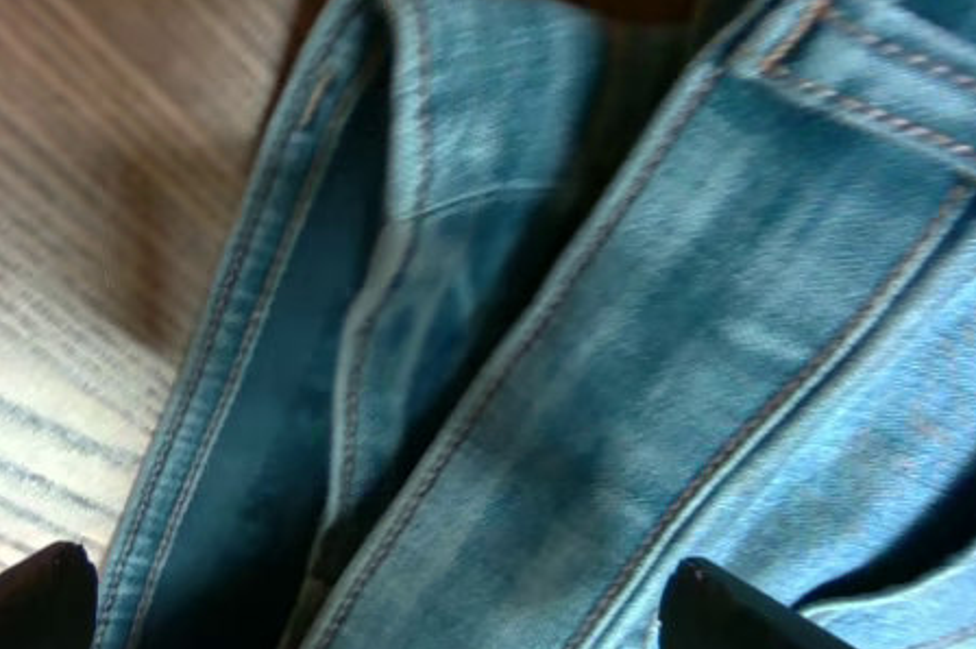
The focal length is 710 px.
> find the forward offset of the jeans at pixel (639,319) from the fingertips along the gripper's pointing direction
About 1.5 cm.
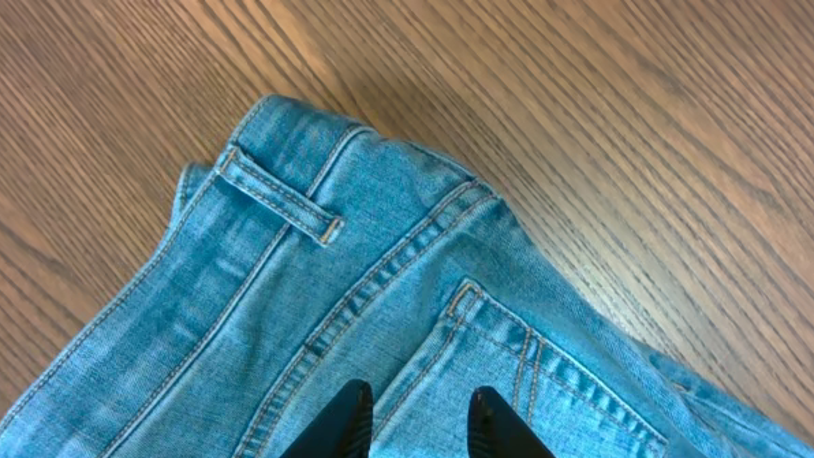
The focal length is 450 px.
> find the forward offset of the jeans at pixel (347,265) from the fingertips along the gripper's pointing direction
About 11.4 cm.
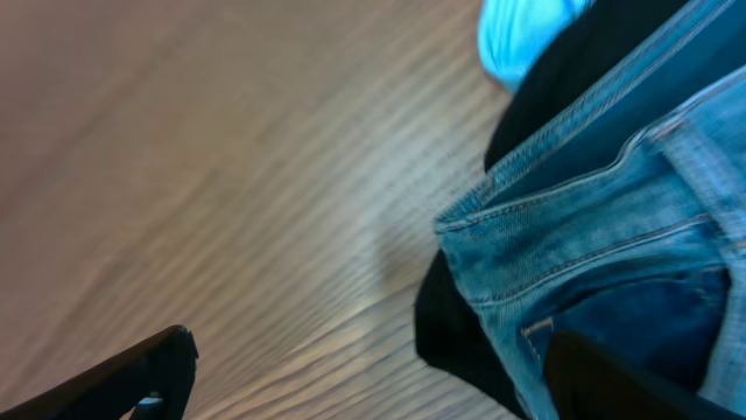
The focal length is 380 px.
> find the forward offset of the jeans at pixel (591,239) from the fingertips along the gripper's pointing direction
About 5.4 cm.
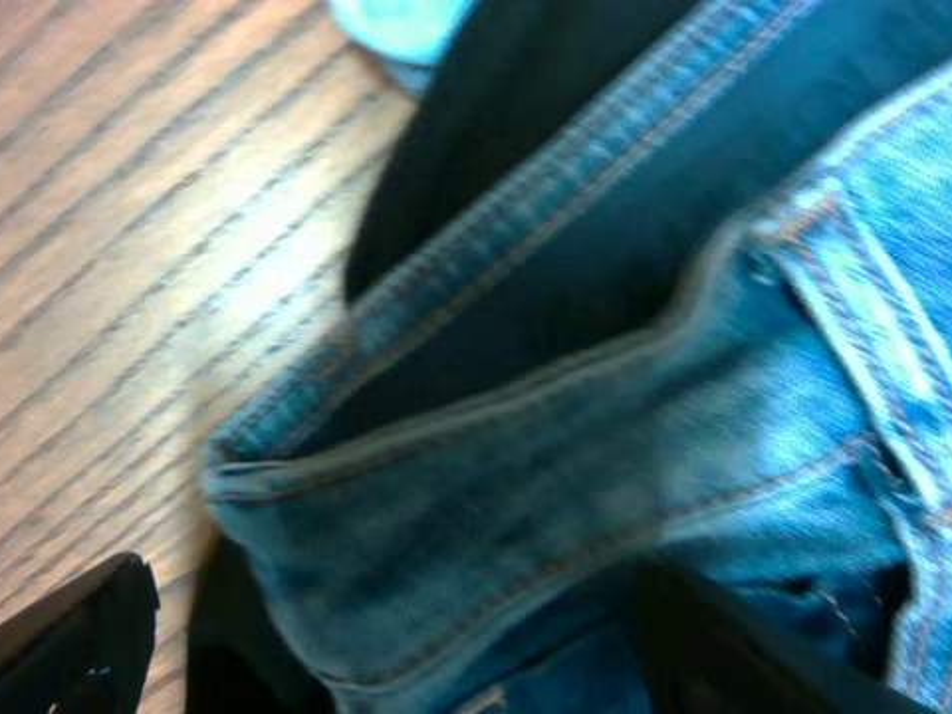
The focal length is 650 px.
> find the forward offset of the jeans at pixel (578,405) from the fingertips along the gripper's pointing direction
About 1.3 cm.
